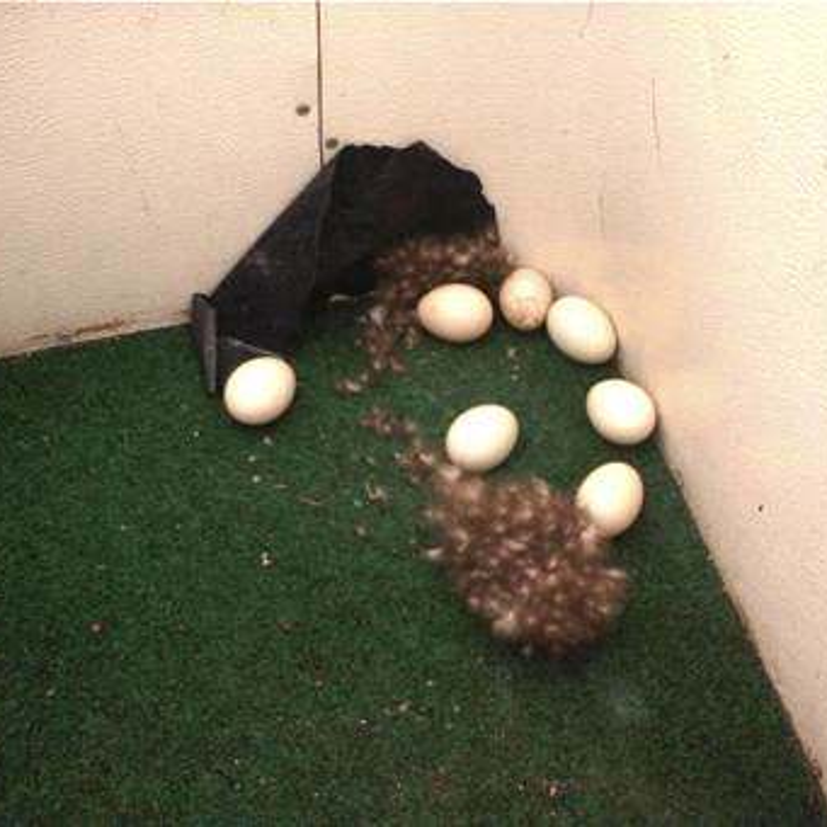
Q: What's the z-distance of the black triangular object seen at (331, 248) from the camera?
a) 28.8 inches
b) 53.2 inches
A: b) 53.2 inches
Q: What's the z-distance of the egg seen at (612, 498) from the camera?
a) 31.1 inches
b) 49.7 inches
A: b) 49.7 inches
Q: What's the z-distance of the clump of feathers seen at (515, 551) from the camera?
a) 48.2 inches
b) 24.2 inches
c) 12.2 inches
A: a) 48.2 inches
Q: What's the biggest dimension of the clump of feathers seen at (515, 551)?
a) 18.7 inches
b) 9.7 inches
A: b) 9.7 inches
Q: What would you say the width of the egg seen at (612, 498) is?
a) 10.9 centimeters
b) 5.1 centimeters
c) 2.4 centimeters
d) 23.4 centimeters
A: b) 5.1 centimeters
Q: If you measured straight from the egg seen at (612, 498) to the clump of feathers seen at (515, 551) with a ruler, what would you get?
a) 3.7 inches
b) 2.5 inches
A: a) 3.7 inches
